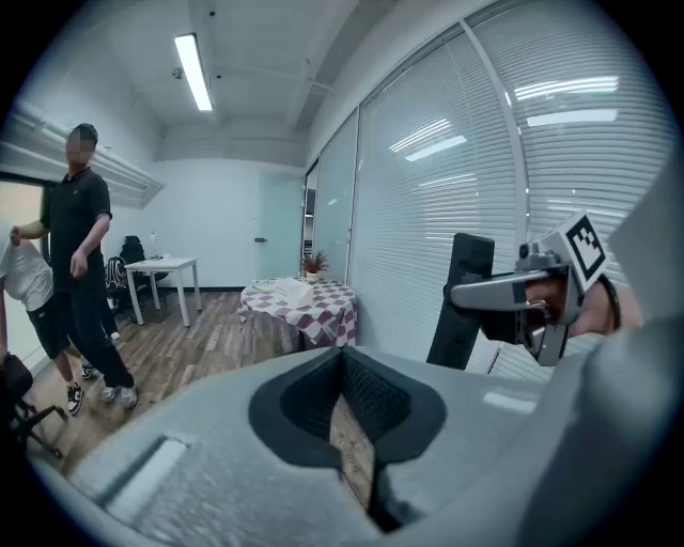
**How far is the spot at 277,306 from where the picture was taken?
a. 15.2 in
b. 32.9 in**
b. 32.9 in

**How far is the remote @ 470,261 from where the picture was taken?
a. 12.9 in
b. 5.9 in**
b. 5.9 in

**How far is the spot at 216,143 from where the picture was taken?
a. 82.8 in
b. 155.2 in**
a. 82.8 in

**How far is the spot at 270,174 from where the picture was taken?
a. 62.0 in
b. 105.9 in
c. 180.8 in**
b. 105.9 in

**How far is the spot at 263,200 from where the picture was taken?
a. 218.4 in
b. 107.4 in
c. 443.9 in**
b. 107.4 in

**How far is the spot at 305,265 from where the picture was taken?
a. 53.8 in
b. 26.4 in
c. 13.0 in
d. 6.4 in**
a. 53.8 in

